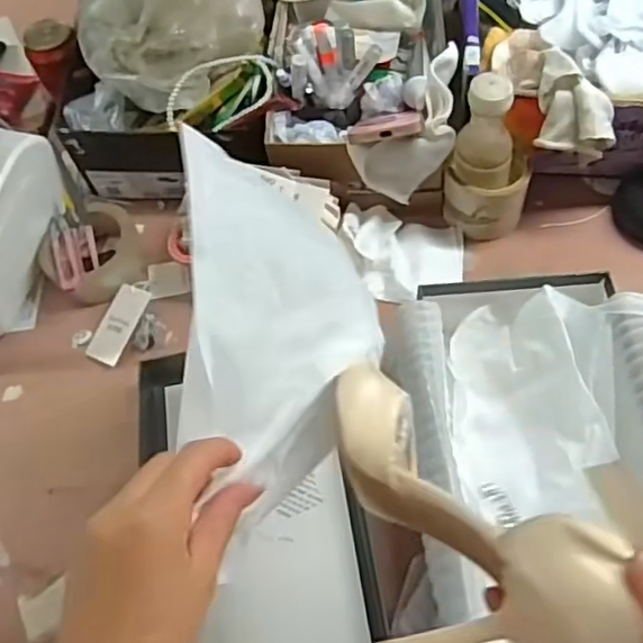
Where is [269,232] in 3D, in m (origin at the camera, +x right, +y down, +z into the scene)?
(-0.033, -0.061, 0.448)

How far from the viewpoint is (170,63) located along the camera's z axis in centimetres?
69.9

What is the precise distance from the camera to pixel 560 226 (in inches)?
28.21

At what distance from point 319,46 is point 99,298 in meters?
0.35

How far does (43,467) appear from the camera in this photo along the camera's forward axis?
2.177 feet

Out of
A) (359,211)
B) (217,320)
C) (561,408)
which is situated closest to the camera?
(217,320)

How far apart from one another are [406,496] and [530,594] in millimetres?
74

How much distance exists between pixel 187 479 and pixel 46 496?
365 millimetres

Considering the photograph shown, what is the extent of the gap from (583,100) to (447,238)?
20.1 centimetres

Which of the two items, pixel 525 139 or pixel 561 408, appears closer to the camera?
pixel 561 408

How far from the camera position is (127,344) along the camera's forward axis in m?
0.70

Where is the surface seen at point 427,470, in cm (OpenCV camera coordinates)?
(8.1, 10.8, 51.5)

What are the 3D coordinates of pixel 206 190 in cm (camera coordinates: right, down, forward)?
(-7.1, -8.4, 42.6)

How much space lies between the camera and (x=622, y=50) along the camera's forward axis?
644 millimetres

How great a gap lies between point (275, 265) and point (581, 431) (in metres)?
0.31

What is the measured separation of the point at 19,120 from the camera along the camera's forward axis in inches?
34.20

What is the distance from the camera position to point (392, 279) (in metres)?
0.70

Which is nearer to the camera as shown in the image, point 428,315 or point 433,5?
point 428,315

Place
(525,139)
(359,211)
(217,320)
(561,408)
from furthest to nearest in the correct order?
1. (359,211)
2. (525,139)
3. (561,408)
4. (217,320)

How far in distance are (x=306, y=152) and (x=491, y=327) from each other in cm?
25.9

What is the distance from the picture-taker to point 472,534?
1.123 ft

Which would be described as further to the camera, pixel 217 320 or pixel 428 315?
pixel 428 315

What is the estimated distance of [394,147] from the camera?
64.6 centimetres
